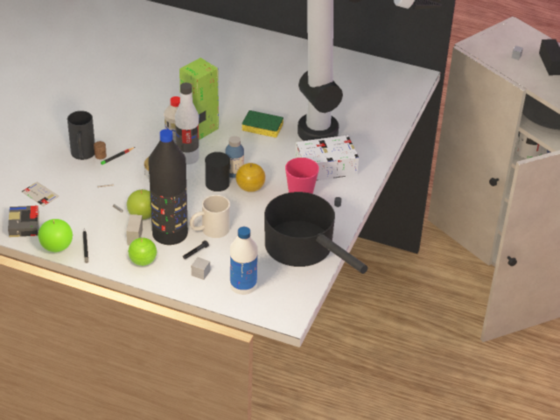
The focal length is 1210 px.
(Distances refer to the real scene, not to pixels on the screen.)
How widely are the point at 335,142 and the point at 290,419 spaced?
0.844 metres

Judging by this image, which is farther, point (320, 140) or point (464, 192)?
point (464, 192)

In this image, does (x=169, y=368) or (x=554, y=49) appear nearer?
(x=169, y=368)

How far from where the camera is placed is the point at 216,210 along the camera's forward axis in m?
3.000

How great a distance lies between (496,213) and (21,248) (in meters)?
1.600

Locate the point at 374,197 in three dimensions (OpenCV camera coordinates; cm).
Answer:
(24.1, -3.3, 310.8)

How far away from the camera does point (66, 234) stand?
2881 millimetres

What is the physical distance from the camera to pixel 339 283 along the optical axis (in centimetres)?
390.0

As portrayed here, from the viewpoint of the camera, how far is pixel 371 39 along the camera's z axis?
11.683ft

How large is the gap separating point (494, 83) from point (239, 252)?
1.216 metres

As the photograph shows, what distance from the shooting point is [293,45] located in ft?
11.875

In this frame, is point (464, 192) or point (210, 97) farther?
point (464, 192)

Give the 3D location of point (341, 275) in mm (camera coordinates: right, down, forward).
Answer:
(200, 211, 3931)

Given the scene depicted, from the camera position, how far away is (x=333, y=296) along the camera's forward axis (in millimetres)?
3858

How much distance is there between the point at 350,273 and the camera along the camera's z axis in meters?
3.938

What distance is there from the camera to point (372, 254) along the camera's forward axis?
401.0 centimetres

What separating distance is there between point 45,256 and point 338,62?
3.690 feet
